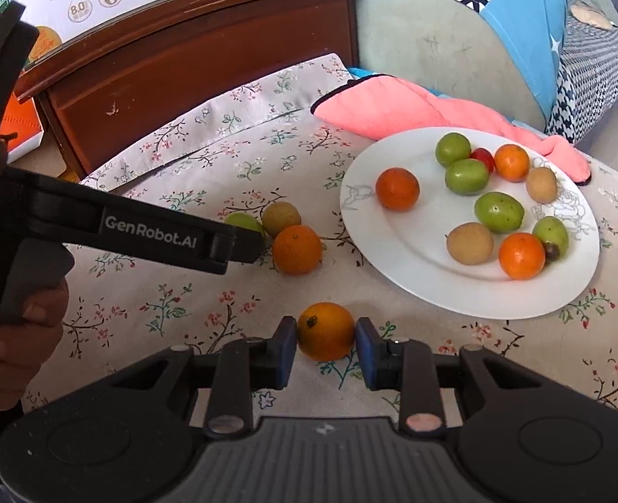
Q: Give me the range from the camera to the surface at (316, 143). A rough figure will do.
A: 0.33 m
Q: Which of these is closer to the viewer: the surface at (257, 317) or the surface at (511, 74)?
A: the surface at (257, 317)
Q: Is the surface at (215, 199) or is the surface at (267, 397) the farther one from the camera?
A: the surface at (215, 199)
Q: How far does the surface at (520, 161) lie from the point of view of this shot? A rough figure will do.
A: 0.23 m
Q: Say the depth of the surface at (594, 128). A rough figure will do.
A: 0.63 m
